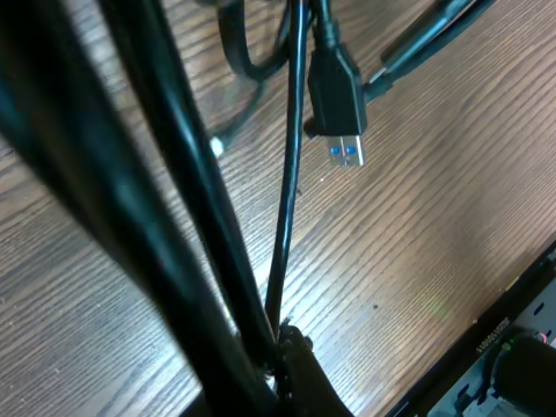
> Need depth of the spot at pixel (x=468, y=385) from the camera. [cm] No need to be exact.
Roughly 34 cm.
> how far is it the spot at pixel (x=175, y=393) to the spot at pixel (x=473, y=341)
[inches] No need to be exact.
Best guess: 11 in.
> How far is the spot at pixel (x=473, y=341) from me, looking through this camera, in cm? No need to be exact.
Estimated at 35 cm.
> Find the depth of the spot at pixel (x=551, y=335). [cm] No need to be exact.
38 cm or so.
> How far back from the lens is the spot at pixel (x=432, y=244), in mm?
The camera is 319 mm from the spot at pixel (x=432, y=244).
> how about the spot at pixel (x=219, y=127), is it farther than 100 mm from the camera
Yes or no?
yes
